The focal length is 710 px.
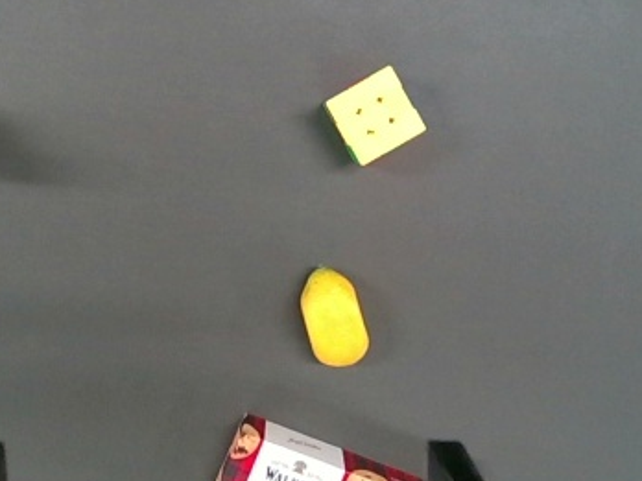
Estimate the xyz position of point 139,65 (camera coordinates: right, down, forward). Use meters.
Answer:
(-0.151, -0.145, 0.573)

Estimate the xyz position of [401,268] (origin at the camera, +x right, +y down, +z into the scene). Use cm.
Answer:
(6.7, 2.3, 62.0)

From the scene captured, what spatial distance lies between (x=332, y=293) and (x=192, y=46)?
0.232 metres

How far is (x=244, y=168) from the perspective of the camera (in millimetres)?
594

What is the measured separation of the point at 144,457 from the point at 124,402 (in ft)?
0.181

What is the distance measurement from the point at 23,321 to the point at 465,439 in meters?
0.404

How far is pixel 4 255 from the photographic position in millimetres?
592

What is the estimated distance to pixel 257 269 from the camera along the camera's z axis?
0.611 metres

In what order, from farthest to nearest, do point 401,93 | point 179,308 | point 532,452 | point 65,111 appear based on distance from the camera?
point 532,452 → point 179,308 → point 65,111 → point 401,93

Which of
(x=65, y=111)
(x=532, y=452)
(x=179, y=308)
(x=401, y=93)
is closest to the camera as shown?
(x=401, y=93)

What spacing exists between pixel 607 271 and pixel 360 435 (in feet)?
0.840

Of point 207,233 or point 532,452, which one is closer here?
point 207,233

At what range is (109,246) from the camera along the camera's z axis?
0.598 meters

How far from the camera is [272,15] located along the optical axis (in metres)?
0.573

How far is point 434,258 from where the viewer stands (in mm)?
621

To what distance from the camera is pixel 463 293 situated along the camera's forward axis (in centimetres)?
62.8

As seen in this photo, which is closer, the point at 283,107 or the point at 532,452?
the point at 283,107

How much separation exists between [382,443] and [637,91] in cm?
36.9

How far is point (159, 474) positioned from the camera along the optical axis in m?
0.639

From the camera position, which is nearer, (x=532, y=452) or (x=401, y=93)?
(x=401, y=93)

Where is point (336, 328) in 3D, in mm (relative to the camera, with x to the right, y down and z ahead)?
(11, 69, 564)

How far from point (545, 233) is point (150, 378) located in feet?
1.191

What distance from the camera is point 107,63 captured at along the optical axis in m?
0.570
